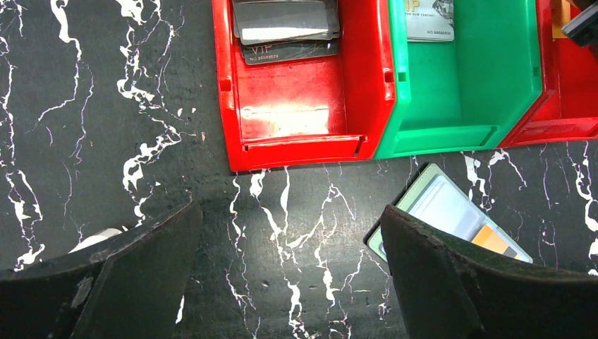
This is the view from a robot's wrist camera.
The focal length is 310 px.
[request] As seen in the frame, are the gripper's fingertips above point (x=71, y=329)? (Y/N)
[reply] Y.
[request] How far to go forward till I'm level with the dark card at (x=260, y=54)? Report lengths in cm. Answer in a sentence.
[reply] Projected onto the approach axis, the distance from the fingertips to the dark card at (x=260, y=54) comes to 16.7 centimeters.
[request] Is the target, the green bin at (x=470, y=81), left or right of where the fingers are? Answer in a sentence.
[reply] Relative to my fingers, the green bin at (x=470, y=81) is on my right.
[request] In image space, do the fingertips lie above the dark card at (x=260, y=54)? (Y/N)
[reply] N.
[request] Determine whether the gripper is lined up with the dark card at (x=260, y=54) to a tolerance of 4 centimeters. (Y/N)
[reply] Y
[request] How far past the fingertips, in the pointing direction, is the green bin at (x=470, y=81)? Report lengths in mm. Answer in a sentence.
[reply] The green bin at (x=470, y=81) lies ahead of the gripper tips, along the gripper axis, by 169 millimeters.
